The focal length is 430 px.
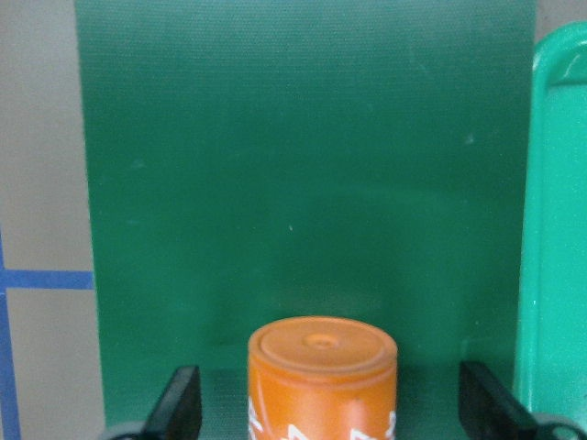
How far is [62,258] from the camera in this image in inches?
8.89

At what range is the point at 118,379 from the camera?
0.160 m

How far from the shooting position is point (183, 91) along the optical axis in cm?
14.7

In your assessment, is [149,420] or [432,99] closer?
[149,420]

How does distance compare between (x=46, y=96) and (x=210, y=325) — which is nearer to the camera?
(x=210, y=325)

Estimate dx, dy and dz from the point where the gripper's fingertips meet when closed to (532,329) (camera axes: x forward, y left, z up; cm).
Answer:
(5.6, -10.9, 0.2)

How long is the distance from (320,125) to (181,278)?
0.074 metres

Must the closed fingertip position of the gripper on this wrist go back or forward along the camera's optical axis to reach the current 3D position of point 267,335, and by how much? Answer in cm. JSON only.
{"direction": "back", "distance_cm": 1.9}

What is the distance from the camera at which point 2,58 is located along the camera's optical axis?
214mm

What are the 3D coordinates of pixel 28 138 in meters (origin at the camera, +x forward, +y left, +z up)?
(0.218, 0.137, 0.042)

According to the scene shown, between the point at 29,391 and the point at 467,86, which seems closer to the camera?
the point at 467,86

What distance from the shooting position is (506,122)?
0.142 m

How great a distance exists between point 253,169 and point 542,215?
15.3cm

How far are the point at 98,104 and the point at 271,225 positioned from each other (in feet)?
0.238

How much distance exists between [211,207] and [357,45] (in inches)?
2.94

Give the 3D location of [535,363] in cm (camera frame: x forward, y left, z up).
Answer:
(22.3, -12.6, -7.5)

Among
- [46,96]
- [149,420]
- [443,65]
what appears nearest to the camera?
[149,420]

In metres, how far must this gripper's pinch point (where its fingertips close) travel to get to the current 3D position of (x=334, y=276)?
0.038

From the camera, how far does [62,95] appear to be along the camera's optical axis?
0.215 meters

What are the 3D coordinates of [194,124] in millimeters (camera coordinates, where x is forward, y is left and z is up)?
(148, 35, 33)

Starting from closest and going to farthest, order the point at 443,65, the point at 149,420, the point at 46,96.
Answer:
the point at 149,420 < the point at 443,65 < the point at 46,96

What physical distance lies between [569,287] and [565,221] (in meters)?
0.034

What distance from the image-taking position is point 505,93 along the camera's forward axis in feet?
0.463

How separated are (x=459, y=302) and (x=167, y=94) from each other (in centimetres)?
12.5

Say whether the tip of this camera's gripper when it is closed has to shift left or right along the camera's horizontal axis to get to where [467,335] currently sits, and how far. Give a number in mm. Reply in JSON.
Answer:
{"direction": "right", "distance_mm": 49}

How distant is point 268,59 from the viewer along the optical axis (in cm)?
14.5

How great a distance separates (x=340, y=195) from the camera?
0.149 m
